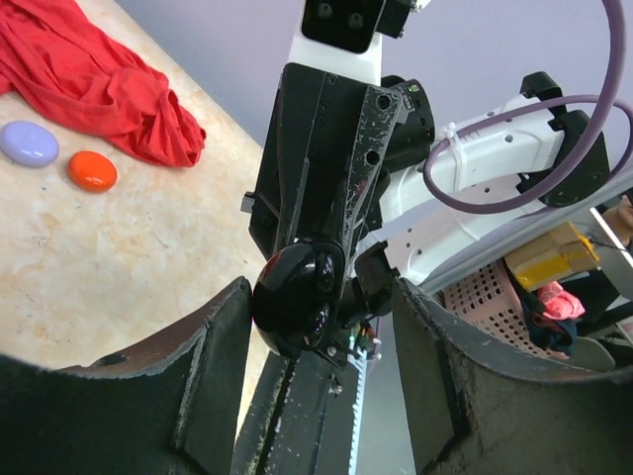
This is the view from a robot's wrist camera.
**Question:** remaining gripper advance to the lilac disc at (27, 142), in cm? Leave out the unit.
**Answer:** 22.8

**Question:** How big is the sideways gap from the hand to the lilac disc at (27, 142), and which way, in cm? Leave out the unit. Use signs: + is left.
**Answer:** +29.2

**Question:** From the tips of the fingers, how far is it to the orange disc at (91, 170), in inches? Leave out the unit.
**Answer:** 14.7

